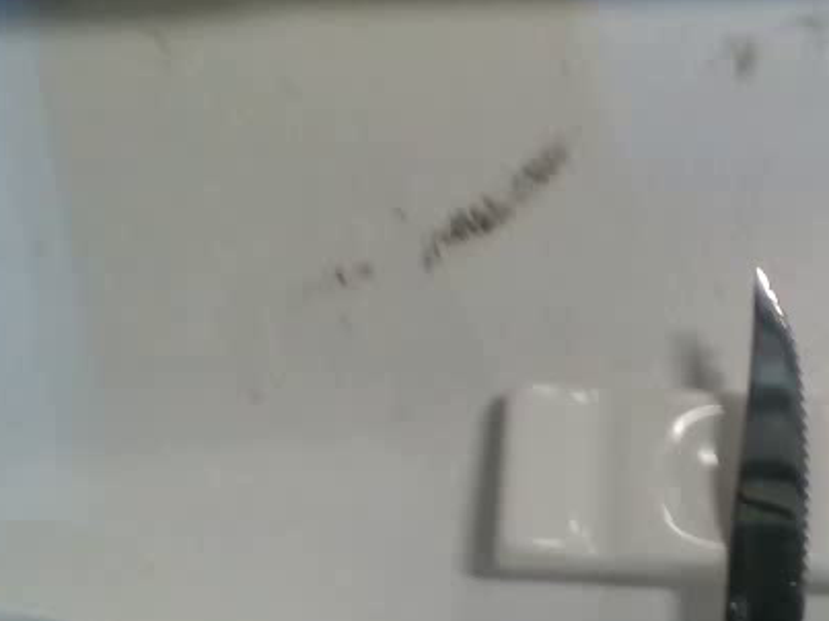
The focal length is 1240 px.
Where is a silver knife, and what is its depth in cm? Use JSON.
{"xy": [768, 527], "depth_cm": 27.7}
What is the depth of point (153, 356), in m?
0.294
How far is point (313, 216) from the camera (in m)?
0.302
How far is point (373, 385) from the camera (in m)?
0.296
